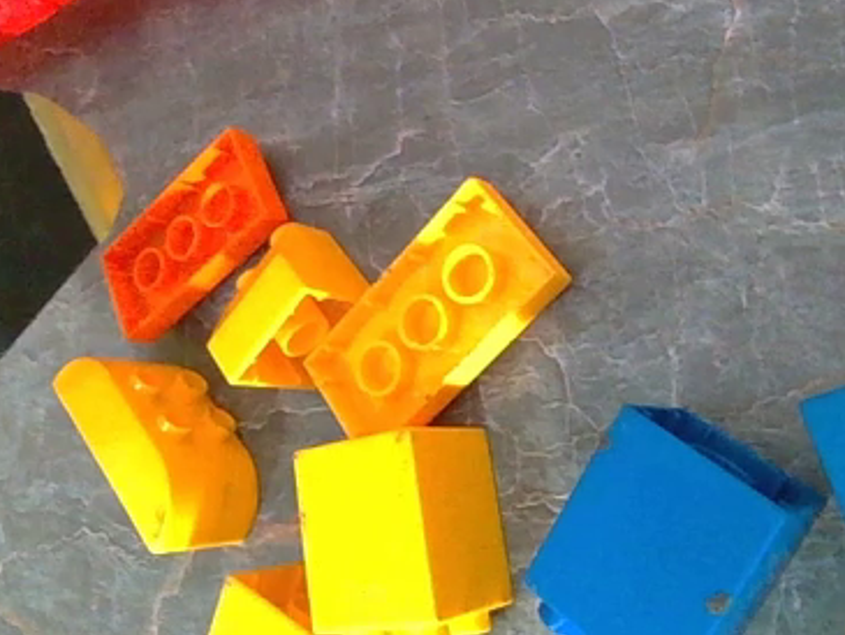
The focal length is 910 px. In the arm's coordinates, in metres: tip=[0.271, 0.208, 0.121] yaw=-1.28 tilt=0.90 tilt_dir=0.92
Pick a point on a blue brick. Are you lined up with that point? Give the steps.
Blue brick: at (672, 541)
Going straight down, the gripper lands at: (661, 547)
Error right in the image: about 0.002 m
Error up in the image: about 0.001 m
Image right, in the arm's axes = (cos(yaw), sin(yaw)) = (cos(-1.28), sin(-1.28)) = (0.287, -0.958)
Image up, in the arm's axes = (-sin(yaw), cos(yaw)) = (0.958, 0.287)
Move = error right * image right + error up * image up = 0.002 * (0.287, -0.958) + 0.001 * (0.958, 0.287) = (0.002, -0.002) m
Target = tip + move = (0.271, 0.208) + (0.002, -0.002) = (0.273, 0.206) m
Length of the move = sqrt(0.002^2 + (-0.002)^2) = 0.003 m
Lined up (within 0.02 m)? 0.003 < 0.02, so yes
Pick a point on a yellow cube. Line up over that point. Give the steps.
Yellow cube: at (399, 508)
Going straight down, the gripper lands at: (661, 547)
Error right in the image: about -0.054 m
Error up in the image: about 0.005 m
Image right, in the arm's axes = (cos(yaw), sin(yaw)) = (cos(-1.28), sin(-1.28)) = (0.287, -0.958)
Image up, in the arm's axes = (-sin(yaw), cos(yaw)) = (0.958, 0.287)
Move = error right * image right + error up * image up = -0.054 * (0.287, -0.958) + 0.005 * (0.958, 0.287) = (-0.011, 0.053) m
Target = tip + move = (0.271, 0.208) + (-0.011, 0.053) = (0.260, 0.261) m
Length of the move = sqrt((-0.011)^2 + 0.053^2) = 0.054 m
Already lined up (within 0.02 m)? 0.054 >= 0.02, so no
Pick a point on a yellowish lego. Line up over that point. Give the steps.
Yellowish lego: at (172, 460)
Going straight down, the gripper lands at: (661, 547)
Error right in the image: about -0.126 m
Error up in the image: about 0.016 m
Image right, in the arm's axes = (cos(yaw), sin(yaw)) = (cos(-1.28), sin(-1.28)) = (0.287, -0.958)
Image up, in the arm's axes = (-sin(yaw), cos(yaw)) = (0.958, 0.287)
Move = error right * image right + error up * image up = -0.126 * (0.287, -0.958) + 0.016 * (0.958, 0.287) = (-0.021, 0.125) m
Target = tip + move = (0.271, 0.208) + (-0.021, 0.125) = (0.250, 0.333) m
Length of the move = sqrt((-0.021)^2 + 0.125^2) = 0.127 m
Already lined up (within 0.02 m)? 0.127 >= 0.02, so no
